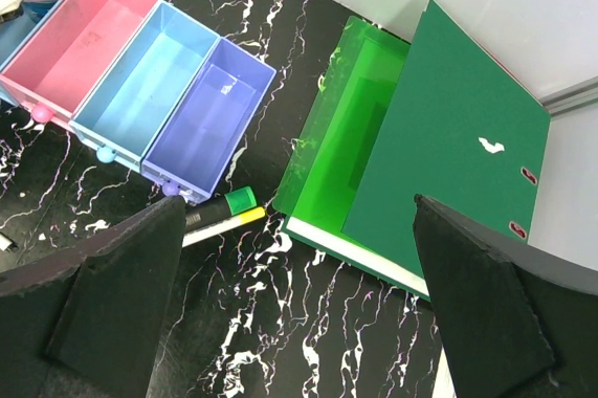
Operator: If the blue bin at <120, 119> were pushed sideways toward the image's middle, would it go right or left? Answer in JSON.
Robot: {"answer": "right"}
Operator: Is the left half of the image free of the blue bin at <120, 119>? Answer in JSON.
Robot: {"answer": "no"}
